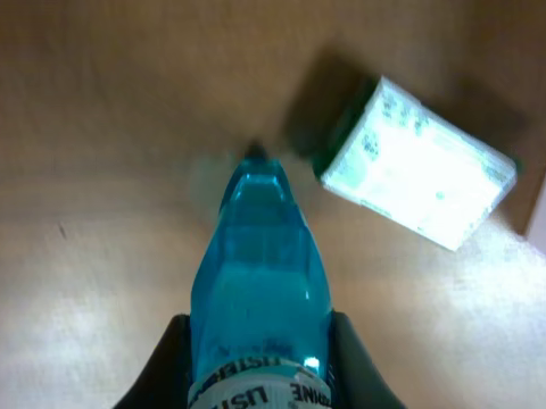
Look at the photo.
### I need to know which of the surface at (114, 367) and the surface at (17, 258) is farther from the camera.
The surface at (114, 367).

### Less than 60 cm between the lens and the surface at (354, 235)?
Yes.

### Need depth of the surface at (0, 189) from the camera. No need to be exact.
21 cm.

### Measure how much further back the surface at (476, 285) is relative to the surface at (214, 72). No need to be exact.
6 cm.

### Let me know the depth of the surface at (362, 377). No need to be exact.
6 cm.

